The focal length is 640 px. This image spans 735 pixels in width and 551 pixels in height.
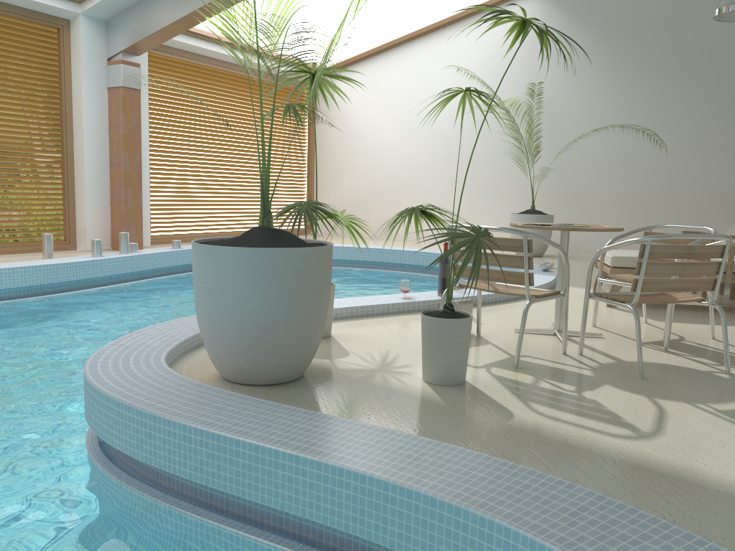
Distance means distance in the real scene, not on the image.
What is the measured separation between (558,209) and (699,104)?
2.51 m

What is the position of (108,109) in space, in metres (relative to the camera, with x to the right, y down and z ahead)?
(-3.50, -2.25, 8.60)

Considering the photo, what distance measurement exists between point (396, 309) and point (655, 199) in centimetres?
658

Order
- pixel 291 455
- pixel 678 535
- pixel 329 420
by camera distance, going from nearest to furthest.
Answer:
pixel 678 535 → pixel 291 455 → pixel 329 420

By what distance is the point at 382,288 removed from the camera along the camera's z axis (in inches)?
307

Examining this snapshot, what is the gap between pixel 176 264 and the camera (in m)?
8.34

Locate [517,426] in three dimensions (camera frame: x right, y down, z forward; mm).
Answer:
(585, 591, 2490)

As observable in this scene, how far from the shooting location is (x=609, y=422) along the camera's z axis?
256 centimetres

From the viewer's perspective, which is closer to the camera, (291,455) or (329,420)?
(291,455)

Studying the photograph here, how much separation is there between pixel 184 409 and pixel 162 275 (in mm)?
6256

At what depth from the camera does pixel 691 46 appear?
9.24 m

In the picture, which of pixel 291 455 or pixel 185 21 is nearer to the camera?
pixel 291 455

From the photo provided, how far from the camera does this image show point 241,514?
225cm

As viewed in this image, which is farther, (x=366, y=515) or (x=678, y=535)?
(x=366, y=515)

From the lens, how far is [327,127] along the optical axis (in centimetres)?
1272

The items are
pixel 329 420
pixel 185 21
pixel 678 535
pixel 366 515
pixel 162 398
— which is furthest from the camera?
pixel 185 21

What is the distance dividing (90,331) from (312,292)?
293cm

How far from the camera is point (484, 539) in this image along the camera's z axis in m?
1.64

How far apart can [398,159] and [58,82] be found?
5859mm

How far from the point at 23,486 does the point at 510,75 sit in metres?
9.96

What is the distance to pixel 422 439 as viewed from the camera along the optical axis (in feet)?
6.96

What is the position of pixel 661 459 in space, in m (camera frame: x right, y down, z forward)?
(1.02, 0.64, 2.21)

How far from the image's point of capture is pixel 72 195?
8.52 meters
